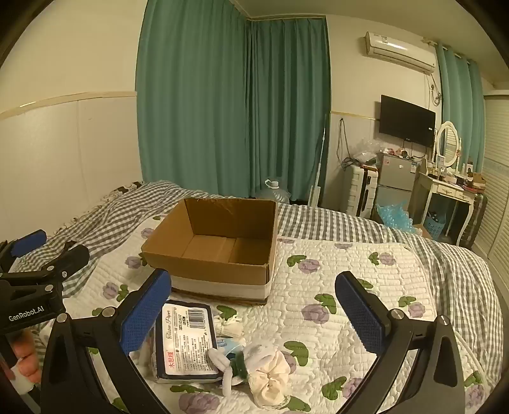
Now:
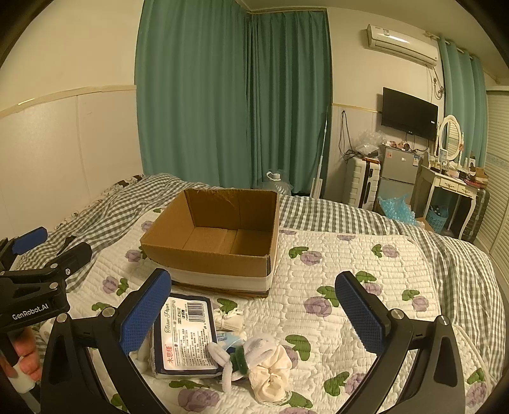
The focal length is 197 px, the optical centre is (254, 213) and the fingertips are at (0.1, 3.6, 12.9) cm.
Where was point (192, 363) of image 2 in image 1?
[193, 368]
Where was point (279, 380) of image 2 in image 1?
[278, 385]
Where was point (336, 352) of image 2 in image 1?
[333, 357]
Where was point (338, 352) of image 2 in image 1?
[335, 358]
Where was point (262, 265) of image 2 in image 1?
[261, 273]
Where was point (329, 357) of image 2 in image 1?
[326, 362]
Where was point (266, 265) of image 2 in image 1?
[265, 273]
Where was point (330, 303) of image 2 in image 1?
[328, 310]
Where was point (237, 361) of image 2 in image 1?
[237, 366]
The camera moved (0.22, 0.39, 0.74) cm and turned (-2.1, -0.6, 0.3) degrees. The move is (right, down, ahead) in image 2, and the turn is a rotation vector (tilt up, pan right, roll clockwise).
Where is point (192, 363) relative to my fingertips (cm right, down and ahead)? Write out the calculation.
Same point in image 1: (193, 368)
Lens distortion: too large to triangulate
Depth ≈ 16.8 cm
Right of the camera ≈ -7.0 cm
Down from the camera ≈ 17.2 cm
Offset = (right, down, depth) - fingertips = (-7.0, 17.2, 16.8) - (0.1, 3.6, 12.9) = (-7.1, 13.6, 3.9) cm
Between the fingers? no
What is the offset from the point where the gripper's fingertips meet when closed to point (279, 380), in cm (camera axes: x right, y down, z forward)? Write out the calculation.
Same point in image 1: (278, 385)
Lens distortion: too large to triangulate
Depth ≈ 16.5 cm
Right of the camera ≈ 3.0 cm
Down from the camera ≈ 19.4 cm
Offset = (right, down, depth) - fingertips = (3.0, 19.4, 16.5) - (0.1, 3.6, 12.9) = (2.9, 15.8, 3.6) cm
Between the fingers? no
